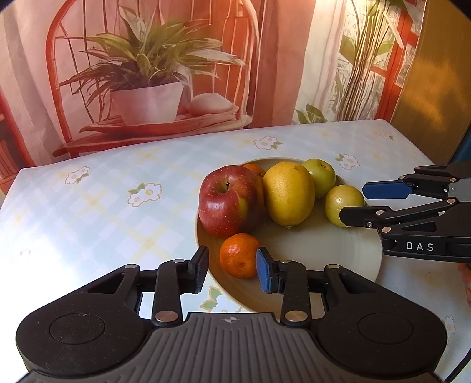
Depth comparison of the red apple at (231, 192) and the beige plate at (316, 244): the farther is the beige plate.
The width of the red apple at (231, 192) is 57 millimetres.
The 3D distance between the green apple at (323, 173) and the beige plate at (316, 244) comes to 77 millimetres.
